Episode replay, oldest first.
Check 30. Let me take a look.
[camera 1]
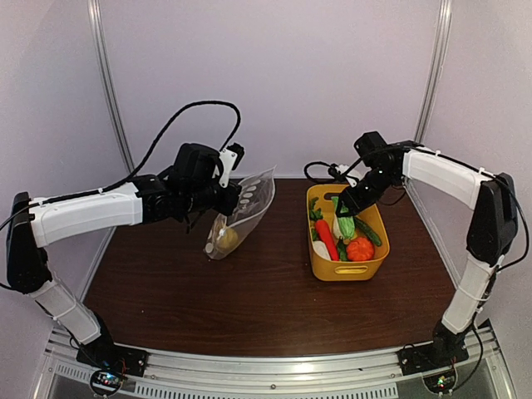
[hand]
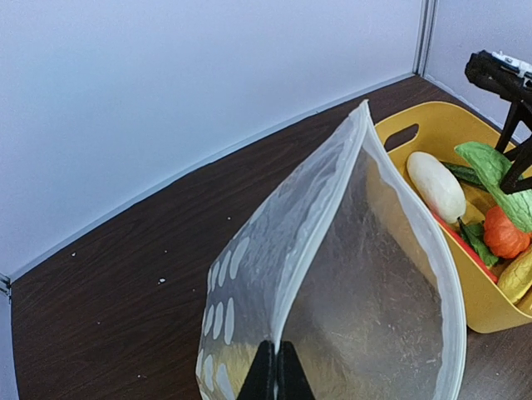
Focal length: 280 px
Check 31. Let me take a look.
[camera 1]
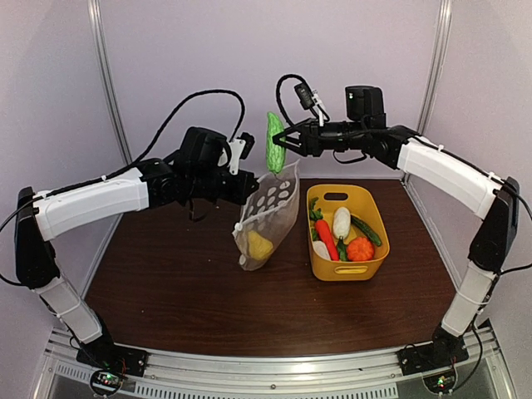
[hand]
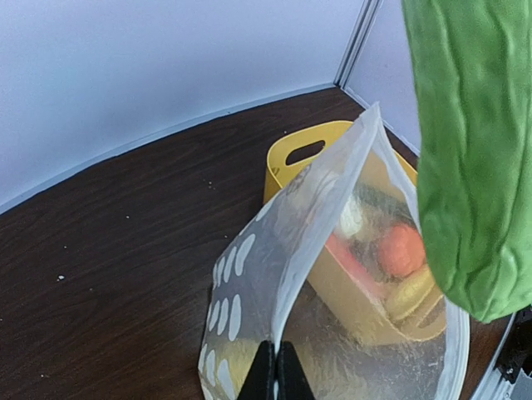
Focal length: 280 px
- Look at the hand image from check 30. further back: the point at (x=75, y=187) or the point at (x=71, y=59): point at (x=75, y=187)
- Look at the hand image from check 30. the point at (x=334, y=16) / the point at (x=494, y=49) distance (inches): 15.1
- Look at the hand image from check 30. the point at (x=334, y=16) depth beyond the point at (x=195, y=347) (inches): 5.3
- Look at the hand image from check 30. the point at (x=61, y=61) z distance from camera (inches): 10.9
